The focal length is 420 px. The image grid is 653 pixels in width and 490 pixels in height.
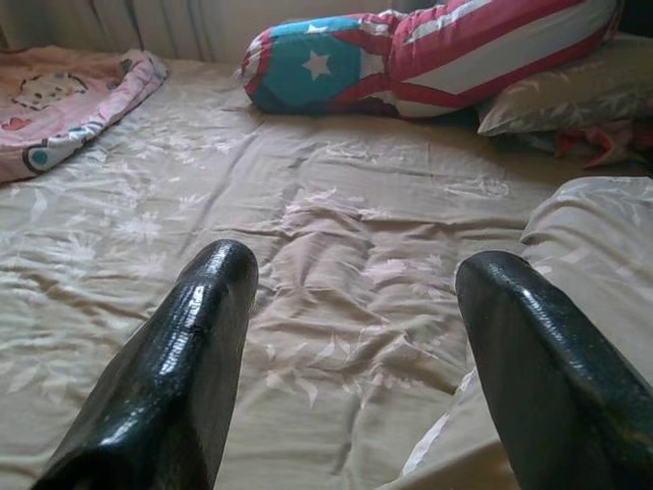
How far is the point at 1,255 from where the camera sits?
63.3 centimetres

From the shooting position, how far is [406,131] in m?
1.01

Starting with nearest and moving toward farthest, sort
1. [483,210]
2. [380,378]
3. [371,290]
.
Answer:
1. [380,378]
2. [371,290]
3. [483,210]

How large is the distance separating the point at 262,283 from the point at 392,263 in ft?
0.66

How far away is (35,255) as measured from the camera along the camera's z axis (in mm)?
638

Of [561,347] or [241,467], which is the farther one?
[241,467]

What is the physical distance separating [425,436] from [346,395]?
0.10 metres

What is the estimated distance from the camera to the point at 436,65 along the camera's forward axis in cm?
90.9

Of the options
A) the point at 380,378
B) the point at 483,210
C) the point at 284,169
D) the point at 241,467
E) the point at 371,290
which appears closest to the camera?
the point at 241,467

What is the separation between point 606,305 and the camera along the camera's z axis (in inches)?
17.32

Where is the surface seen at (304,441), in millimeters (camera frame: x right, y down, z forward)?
(-26, 200, 422)

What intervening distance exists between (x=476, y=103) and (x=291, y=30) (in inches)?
19.02

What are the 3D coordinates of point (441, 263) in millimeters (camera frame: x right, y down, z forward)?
(174, 31, 657)

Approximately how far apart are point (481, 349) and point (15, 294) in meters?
0.67

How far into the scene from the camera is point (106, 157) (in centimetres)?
88.8

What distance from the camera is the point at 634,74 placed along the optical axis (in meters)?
0.81

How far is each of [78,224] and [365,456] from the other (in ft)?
1.99

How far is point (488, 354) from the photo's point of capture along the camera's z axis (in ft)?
0.29

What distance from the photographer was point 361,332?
532 mm

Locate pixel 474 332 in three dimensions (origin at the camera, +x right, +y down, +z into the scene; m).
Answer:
(0.034, 0.020, 0.097)

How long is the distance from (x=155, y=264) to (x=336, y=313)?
29.0cm

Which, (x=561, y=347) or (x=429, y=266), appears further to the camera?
(x=429, y=266)
